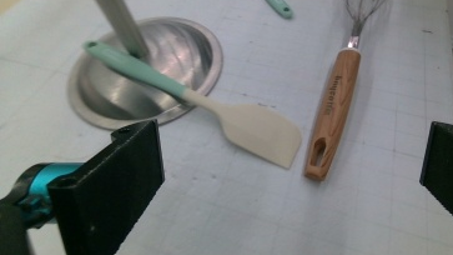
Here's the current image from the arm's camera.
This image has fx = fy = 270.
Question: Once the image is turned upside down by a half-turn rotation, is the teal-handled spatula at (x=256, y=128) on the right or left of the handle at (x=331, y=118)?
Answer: right

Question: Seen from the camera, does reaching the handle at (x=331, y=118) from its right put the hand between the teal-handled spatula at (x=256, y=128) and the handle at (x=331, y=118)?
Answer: no

